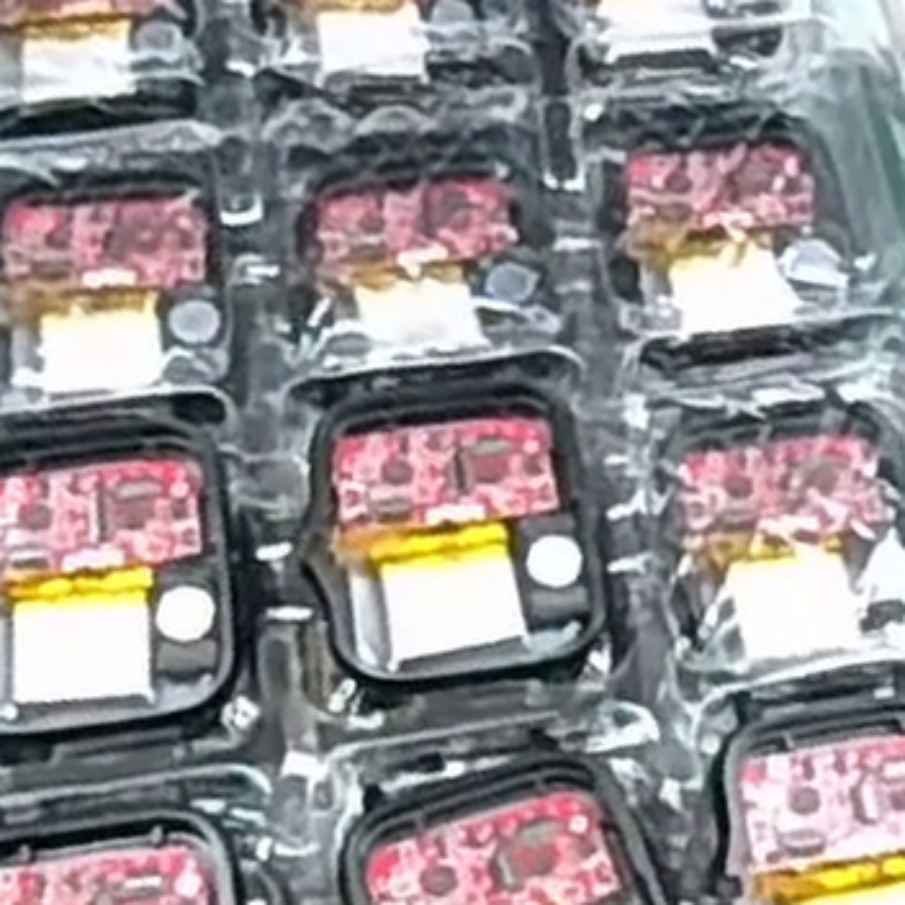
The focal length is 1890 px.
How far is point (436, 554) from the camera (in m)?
0.26
